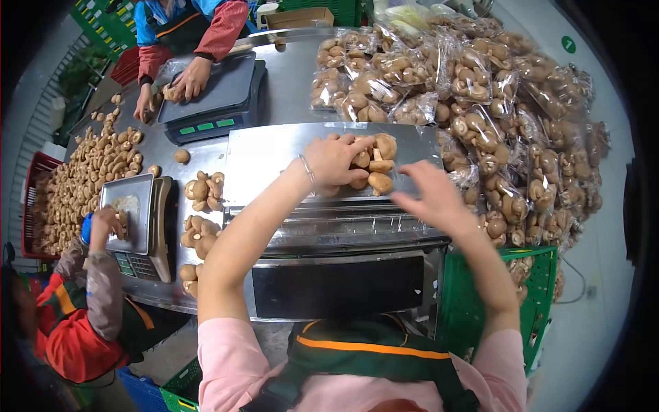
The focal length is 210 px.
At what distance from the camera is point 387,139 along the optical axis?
38.6 cm

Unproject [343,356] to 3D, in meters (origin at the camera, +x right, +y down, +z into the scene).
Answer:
(0.034, 0.191, 0.230)

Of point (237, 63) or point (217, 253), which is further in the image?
point (237, 63)

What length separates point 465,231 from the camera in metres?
0.250

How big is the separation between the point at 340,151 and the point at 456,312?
0.525m

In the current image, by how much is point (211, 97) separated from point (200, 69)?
0.351 ft

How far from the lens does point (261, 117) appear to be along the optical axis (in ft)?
2.159

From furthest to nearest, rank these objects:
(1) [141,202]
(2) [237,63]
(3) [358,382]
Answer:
1. (2) [237,63]
2. (1) [141,202]
3. (3) [358,382]

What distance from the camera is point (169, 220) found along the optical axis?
572mm

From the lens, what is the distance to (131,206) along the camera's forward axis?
1.647 ft

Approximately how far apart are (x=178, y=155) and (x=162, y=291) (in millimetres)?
483

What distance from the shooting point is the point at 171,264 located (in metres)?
0.568

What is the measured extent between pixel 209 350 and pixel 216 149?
62.1 cm

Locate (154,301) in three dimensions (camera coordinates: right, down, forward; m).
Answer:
(-0.585, 0.319, 0.540)

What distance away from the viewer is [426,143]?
0.436 m

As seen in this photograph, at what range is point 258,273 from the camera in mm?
444

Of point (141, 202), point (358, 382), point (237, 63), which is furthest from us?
point (237, 63)

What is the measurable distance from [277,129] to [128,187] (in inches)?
23.24

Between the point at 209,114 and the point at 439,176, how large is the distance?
629mm

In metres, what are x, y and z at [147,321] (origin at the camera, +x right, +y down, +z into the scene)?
(-0.643, 0.413, 0.520)

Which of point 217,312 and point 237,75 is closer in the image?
point 217,312

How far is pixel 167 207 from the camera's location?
57.1 centimetres
